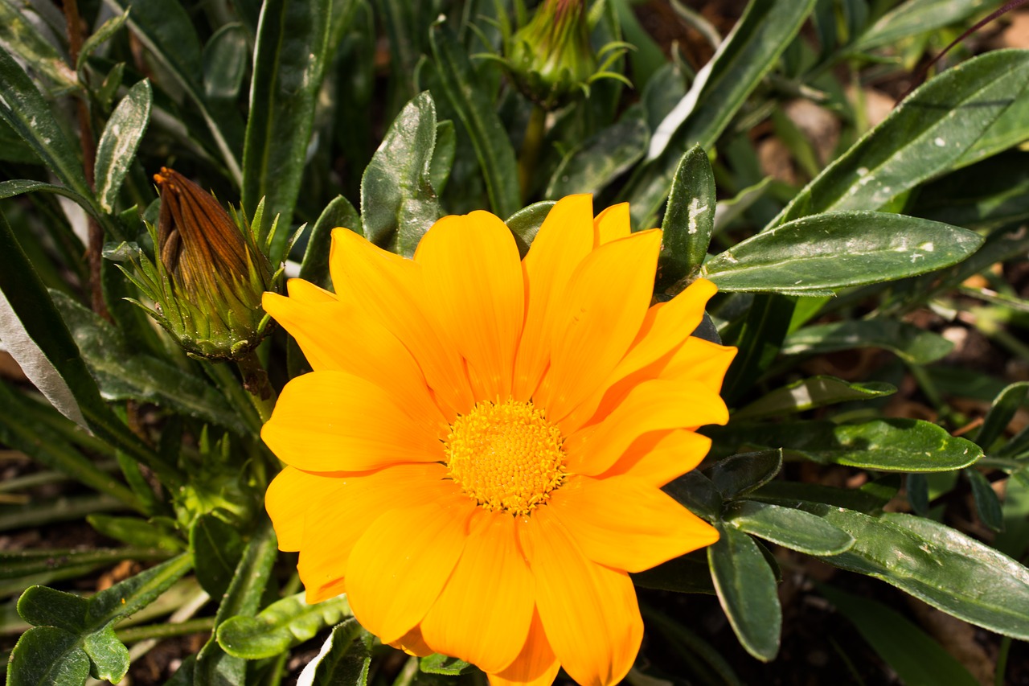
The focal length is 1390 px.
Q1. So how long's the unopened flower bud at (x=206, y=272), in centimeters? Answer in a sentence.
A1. The true length of the unopened flower bud at (x=206, y=272), not its pixel size, is 2.9 cm.

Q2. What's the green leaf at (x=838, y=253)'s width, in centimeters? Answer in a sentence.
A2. The true width of the green leaf at (x=838, y=253) is 1.1 cm.

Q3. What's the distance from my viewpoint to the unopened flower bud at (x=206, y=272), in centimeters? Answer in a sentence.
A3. The distance between the lens and the unopened flower bud at (x=206, y=272) is 19.9 cm.

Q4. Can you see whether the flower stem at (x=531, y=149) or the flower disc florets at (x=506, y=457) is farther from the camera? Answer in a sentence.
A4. Of the flower stem at (x=531, y=149) and the flower disc florets at (x=506, y=457), the more distant from the viewpoint is the flower stem.

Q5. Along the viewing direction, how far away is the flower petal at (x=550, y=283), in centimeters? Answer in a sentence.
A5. The flower petal at (x=550, y=283) is at a depth of 20.6 cm.

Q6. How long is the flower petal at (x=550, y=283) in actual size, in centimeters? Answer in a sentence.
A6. At full length, the flower petal at (x=550, y=283) measures close to 3.1 cm.

